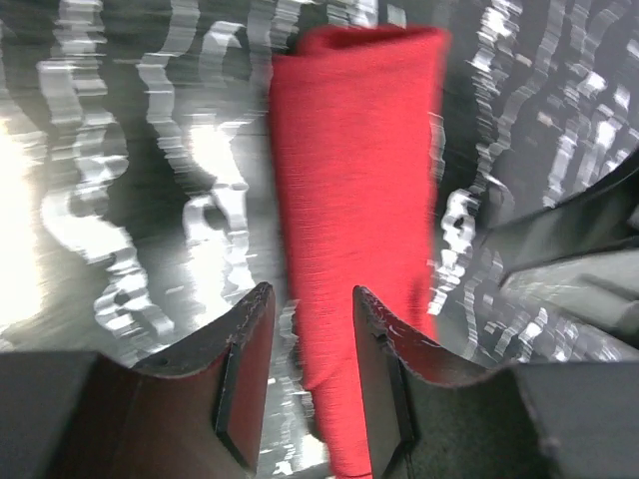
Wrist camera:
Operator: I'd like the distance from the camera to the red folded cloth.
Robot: Maybe 17.1 centimeters.
